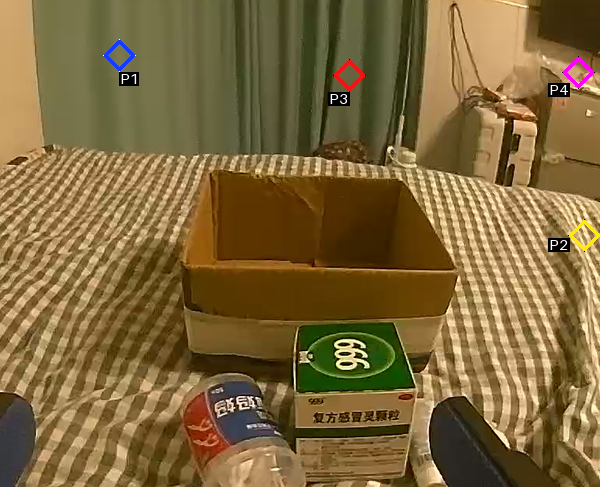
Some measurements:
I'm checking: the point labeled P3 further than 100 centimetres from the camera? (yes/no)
Yes.
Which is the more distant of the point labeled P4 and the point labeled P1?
The point labeled P4.
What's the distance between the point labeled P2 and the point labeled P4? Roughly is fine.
191 centimetres.
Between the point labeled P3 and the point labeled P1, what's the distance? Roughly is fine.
146 centimetres.
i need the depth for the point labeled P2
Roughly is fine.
61 centimetres.
